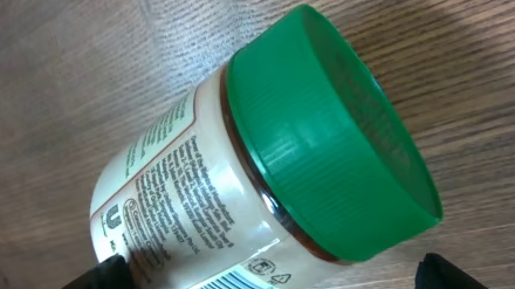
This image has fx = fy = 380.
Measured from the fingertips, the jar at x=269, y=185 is 3 cm away.
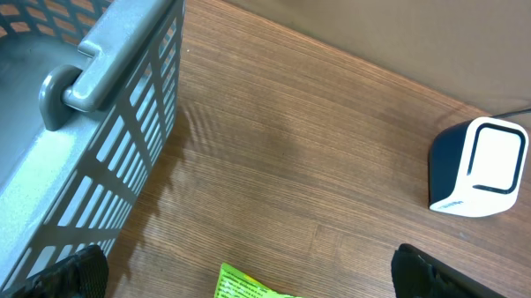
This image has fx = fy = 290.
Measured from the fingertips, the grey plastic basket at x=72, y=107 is 10 cm away.
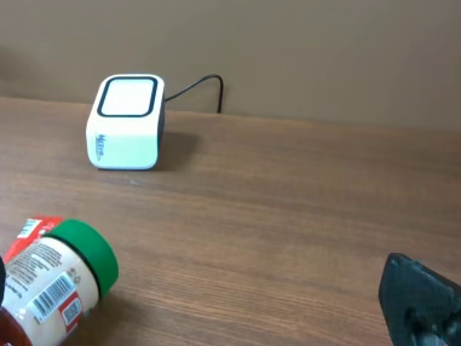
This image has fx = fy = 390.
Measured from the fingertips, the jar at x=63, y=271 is 20 cm away.
